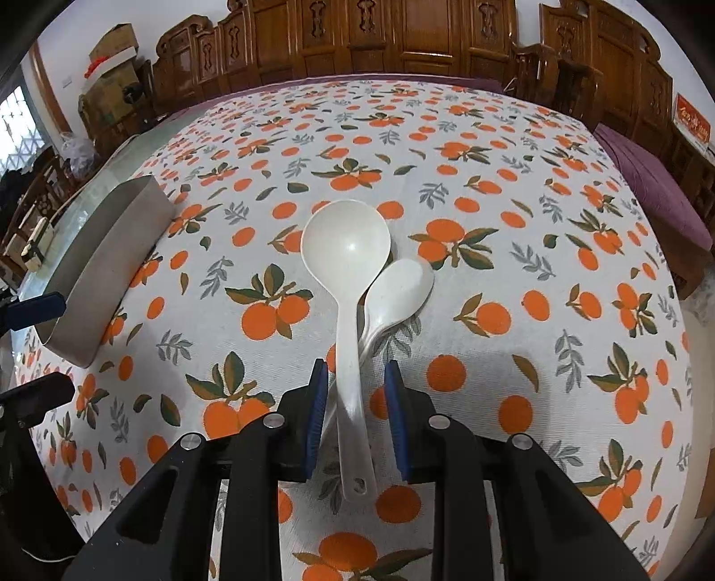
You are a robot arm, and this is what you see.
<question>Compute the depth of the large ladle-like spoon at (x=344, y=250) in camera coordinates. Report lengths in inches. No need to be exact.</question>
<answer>about 7 in</answer>
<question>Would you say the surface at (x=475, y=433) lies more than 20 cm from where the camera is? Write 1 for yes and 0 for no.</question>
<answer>0</answer>
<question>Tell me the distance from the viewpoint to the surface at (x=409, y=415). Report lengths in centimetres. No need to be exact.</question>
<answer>about 8 cm</answer>
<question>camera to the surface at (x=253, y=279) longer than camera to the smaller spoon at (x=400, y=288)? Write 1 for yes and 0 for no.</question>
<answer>1</answer>
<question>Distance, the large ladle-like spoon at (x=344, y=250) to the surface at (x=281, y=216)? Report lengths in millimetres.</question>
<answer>about 80 mm</answer>
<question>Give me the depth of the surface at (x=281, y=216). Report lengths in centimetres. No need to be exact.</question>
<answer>about 21 cm</answer>
